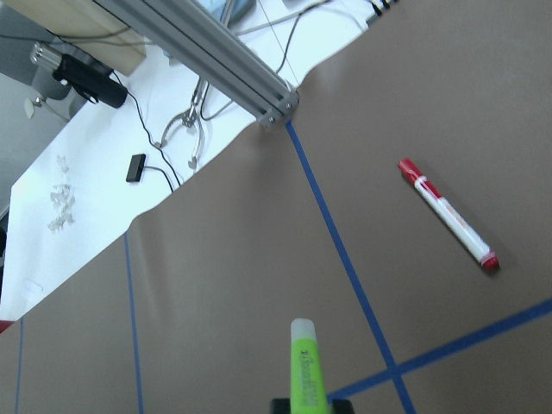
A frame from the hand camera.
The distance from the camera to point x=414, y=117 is 47.4 cm.
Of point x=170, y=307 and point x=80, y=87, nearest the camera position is point x=170, y=307.
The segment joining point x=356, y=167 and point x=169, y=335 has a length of 38.3 cm.
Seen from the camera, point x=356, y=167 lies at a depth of 50.2 cm.
